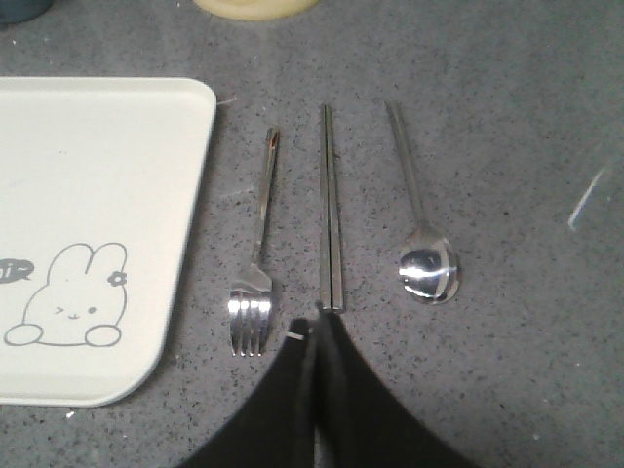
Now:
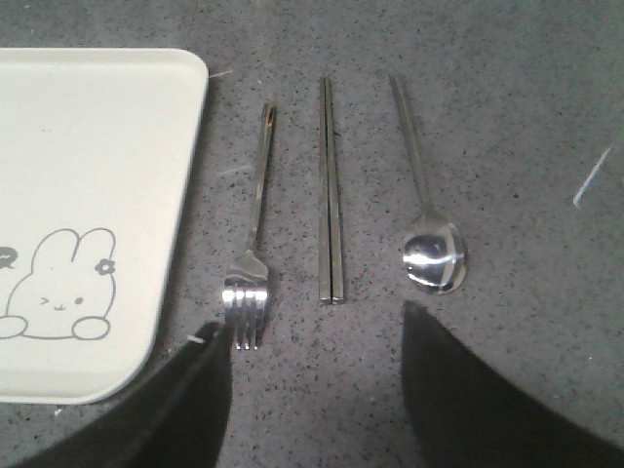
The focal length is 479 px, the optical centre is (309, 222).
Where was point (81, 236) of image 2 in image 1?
[95, 250]
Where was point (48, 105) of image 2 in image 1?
[65, 130]
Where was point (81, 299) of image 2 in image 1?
[94, 309]
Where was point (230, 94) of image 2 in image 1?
[237, 119]
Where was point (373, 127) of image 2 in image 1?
[371, 149]
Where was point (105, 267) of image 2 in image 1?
[117, 279]
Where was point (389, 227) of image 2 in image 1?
[386, 242]
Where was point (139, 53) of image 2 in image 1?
[152, 82]
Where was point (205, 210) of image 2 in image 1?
[212, 226]
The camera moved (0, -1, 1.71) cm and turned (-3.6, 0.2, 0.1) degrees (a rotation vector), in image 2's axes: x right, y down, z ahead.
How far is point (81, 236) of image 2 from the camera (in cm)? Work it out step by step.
Same point in image 1: (95, 250)
Lens distortion: small
Without the rotation = (95, 250) rotated by (3.6, -0.2, -0.1) degrees = (93, 220)
Parallax in y = 220 - 236 = -16 px
Pixels from centre = 220 - 222 = -2 px
Depth = (focal length × move down - pixels from centre × move ahead) / parallax = (479 × (-1) - (-2) × 1.71) / (-16) = (-479 - (-3.42)) / (-16) = -475.58 / (-16) = 29.7 cm
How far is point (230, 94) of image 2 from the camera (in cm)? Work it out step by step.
Same point in image 1: (237, 119)
Lens distortion: small
Without the rotation = (237, 119) rotated by (3.6, -0.2, -0.1) degrees = (234, 87)
Parallax in y = 87 - 94 = -7 px, too small to triangulate
Depth by eye ≈ 36.7 cm
